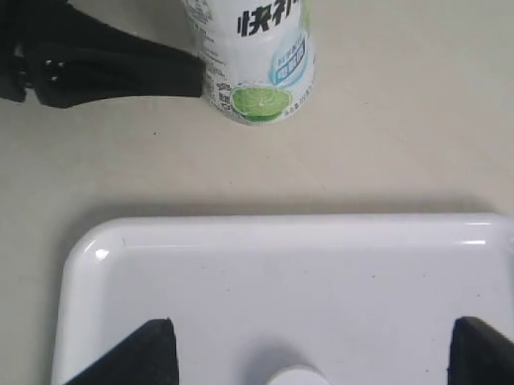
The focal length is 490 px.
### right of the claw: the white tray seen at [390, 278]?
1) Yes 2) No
1

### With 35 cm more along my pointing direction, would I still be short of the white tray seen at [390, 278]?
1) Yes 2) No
2

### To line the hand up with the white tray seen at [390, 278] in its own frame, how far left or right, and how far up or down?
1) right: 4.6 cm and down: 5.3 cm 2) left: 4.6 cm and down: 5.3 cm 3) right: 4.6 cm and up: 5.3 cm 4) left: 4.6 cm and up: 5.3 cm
1

